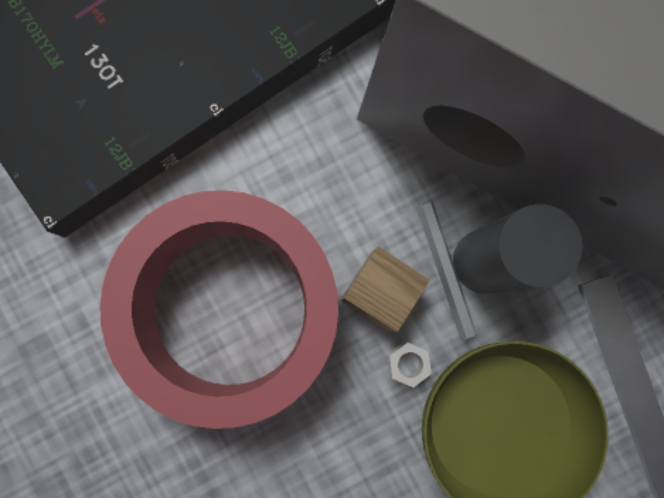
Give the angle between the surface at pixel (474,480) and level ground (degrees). 1
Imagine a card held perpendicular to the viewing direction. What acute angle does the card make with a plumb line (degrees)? 83
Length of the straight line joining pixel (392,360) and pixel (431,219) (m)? 0.072
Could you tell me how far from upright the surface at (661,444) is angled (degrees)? 90
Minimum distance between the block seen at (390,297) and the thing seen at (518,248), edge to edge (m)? 0.020
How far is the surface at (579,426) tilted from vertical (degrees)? 32
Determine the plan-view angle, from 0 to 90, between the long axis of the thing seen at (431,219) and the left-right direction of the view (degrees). 72
